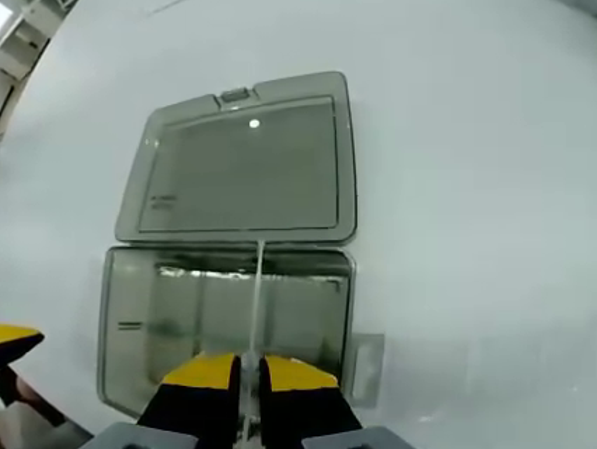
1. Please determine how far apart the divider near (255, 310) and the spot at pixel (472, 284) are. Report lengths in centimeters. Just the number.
13.8
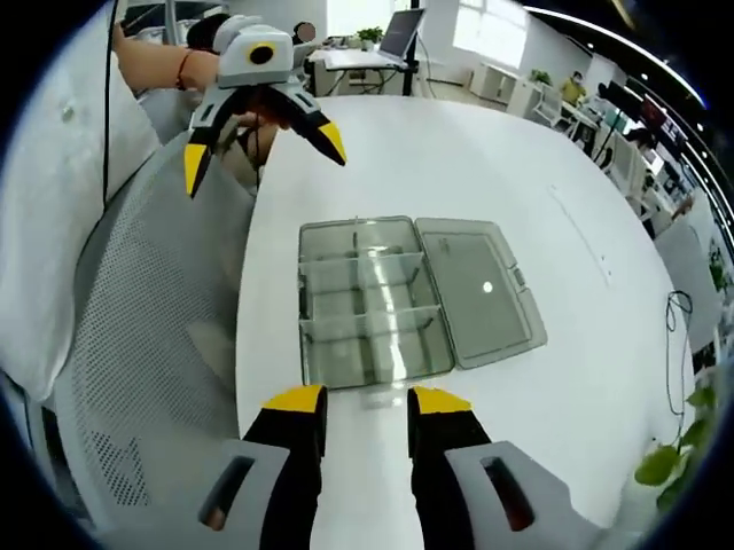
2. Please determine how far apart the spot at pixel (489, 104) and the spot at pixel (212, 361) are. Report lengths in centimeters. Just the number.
466.7
